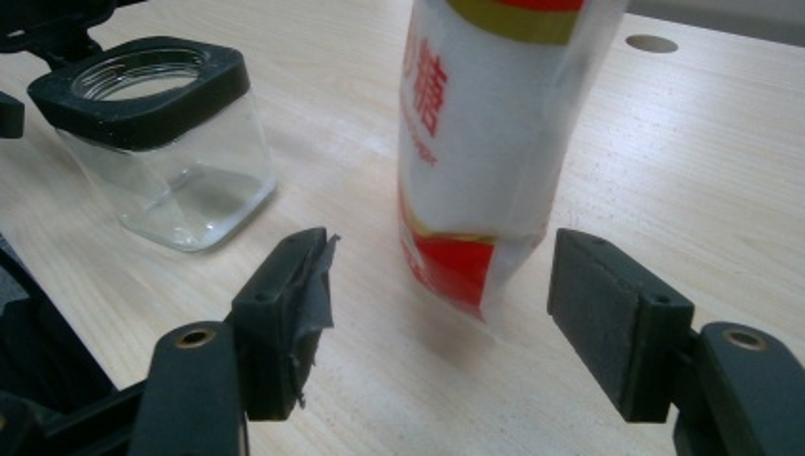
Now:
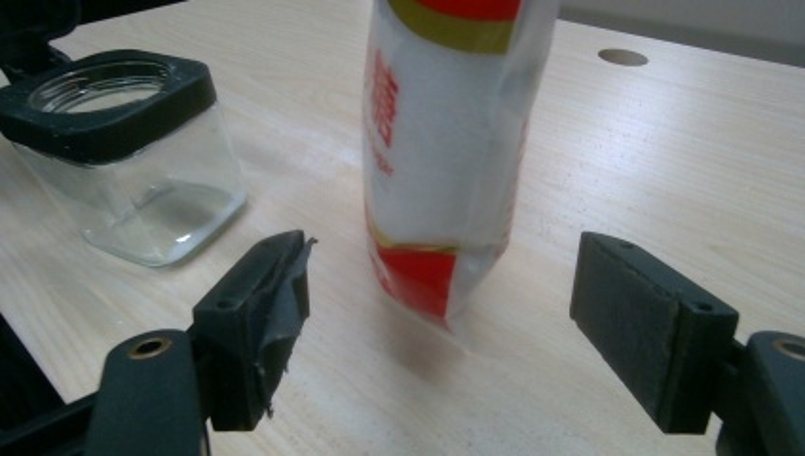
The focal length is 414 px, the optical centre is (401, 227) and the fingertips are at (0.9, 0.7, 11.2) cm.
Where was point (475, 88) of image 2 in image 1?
[531, 79]
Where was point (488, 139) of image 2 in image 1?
[539, 131]
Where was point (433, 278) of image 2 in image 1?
[470, 267]
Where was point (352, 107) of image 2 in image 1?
[376, 94]
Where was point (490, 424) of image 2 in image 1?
[522, 411]
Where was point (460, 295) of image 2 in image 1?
[496, 284]
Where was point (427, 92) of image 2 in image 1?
[479, 82]
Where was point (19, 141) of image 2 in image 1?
[64, 128]
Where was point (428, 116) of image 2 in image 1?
[478, 107]
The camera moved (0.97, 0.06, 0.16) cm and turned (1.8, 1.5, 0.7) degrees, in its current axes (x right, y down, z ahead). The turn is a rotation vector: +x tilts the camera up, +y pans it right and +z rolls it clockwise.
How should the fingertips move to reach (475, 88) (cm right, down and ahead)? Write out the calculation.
Match in image 1: (531, 79)
Lens distortion: small
With the camera's turn undone = (531, 79) rotated by (-1.8, -1.5, -0.7) degrees = (516, 93)
Disparity in x = 516 − 475 = 41 px
Pixels from centre = 516 − 401 = 115 px
Depth = (focal length × move right − pixels from centre × move ahead) / disparity = (414 × 0.97 − 115 × 0.16) / 41 = (401.58 − 18.4) / 41 = 383.18 / 41 = 9.3 cm
Right of the camera = (x − centre x) × depth / focal length = (475 − 401) × 9.3 / 414 = 1.7 cm
Down from the camera = (y − centre y) × depth / focal length = (88 − 227) × 9.3 / 414 = -3.1 cm
Offset = (right, down, depth) − fingertips = (1.7, -3.1, 9.3) − (0.9, 0.7, 11.2) = (0.8, -3.8, -1.9) cm
If I closed now, would that point be between the fingertips? no
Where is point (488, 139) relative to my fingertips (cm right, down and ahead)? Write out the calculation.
Match in image 1: (539, 131)
Lens distortion: small
With the camera's turn undone = (539, 131) rotated by (-1.8, -1.5, -0.7) degrees = (525, 144)
Disparity in x = 525 − 488 = 37 px
Pixels from centre = 525 − 401 = 124 px
Depth = (focal length × move right − pixels from centre × move ahead) / disparity = (414 × 0.97 − 124 × 0.16) / 37 = (401.58 − 19.84) / 37 = 381.74 / 37 = 10.3 cm
Right of the camera = (x − centre x) × depth / focal length = (488 − 401) × 10.3 / 414 = 2.2 cm
Down from the camera = (y − centre y) × depth / focal length = (139 − 227) × 10.3 / 414 = -2.2 cm
Offset = (right, down, depth) − fingertips = (2.2, -2.2, 10.3) − (0.9, 0.7, 11.2) = (1.3, -2.9, -0.9) cm
If I closed now, would that point be between the fingertips? no
